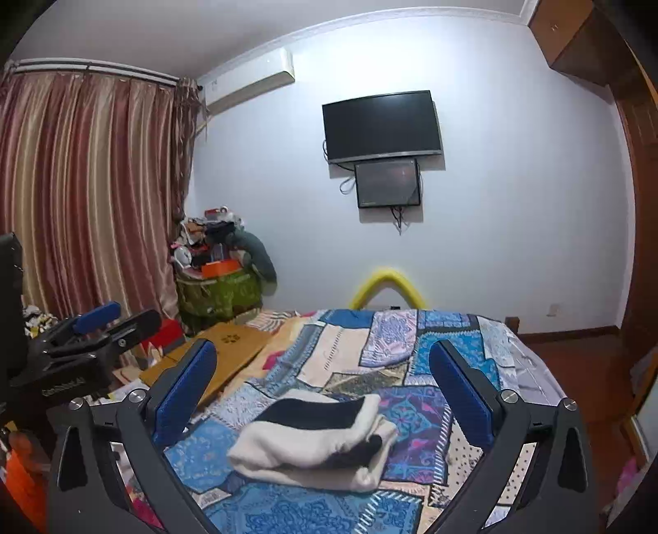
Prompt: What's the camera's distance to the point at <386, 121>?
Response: 1.33 meters

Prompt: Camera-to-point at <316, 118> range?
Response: 1.56 meters

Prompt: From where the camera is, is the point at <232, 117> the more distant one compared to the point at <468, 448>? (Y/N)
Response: Y

